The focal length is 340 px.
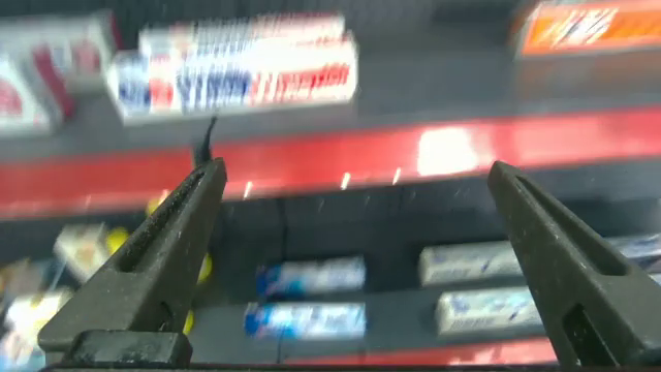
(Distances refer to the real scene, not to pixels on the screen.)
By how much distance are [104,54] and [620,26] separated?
0.54 meters

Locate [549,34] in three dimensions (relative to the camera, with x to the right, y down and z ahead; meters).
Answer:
(0.232, -0.164, 0.347)

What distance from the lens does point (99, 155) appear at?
0.25 m

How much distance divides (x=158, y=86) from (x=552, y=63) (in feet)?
1.22

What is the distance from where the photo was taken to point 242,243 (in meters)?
0.68

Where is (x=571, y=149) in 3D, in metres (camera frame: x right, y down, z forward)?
(0.193, -0.033, 0.264)

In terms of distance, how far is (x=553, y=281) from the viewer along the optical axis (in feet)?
0.29

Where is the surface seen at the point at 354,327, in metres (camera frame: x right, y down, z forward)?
(0.040, 0.210, 0.517)

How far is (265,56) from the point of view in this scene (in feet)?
0.89

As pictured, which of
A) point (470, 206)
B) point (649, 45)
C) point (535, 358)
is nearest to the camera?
point (649, 45)

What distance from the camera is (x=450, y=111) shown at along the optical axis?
0.856 feet

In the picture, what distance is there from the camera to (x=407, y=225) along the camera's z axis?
70.1 cm

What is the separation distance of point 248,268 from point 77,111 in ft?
1.32

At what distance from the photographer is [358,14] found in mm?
478

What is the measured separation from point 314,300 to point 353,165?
387 mm

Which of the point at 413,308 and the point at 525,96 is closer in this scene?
the point at 525,96

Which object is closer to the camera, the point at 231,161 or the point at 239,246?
the point at 231,161

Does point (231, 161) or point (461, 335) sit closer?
point (231, 161)

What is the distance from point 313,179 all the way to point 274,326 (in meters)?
0.34

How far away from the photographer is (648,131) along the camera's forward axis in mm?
262

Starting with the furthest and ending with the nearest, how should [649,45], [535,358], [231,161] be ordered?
[535,358], [649,45], [231,161]

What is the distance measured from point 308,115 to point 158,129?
121 mm

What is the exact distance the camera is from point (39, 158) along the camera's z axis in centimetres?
24.9
